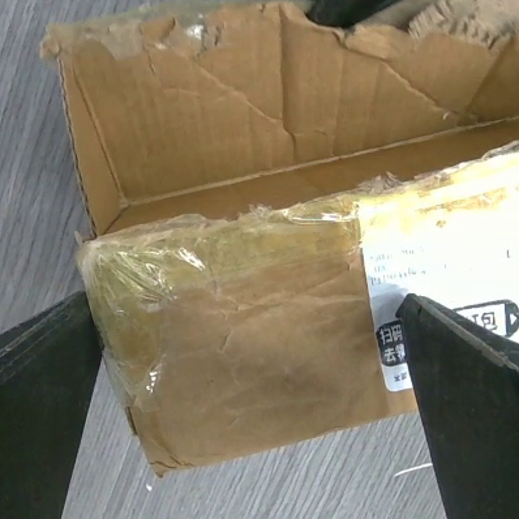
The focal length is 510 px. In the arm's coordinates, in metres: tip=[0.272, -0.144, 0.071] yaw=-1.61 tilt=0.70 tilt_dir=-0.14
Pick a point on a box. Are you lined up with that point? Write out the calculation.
Box: pixel (213, 111)
Where the gripper would land if lowered straight down: (253, 306)
Offset right in the picture: about -0.011 m
Offset up in the picture: about 0.058 m
Picture right, in the arm's axes = (cos(yaw), sin(yaw)) = (cos(-1.61), sin(-1.61)) = (-0.039, -0.999)
Picture up, in the arm's axes = (-sin(yaw), cos(yaw)) = (0.999, -0.039)
Move = offset right * picture right + offset up * picture up = -0.011 * (-0.039, -0.999) + 0.058 * (0.999, -0.039) = (0.058, 0.009) m
Target = tip + move = (0.272, -0.144) + (0.058, 0.009) = (0.330, -0.135) m
Distance to move = sqrt(0.058^2 + 0.009^2) = 0.059 m
Lined up (within 0.02 m)? 0.059 >= 0.02, so no
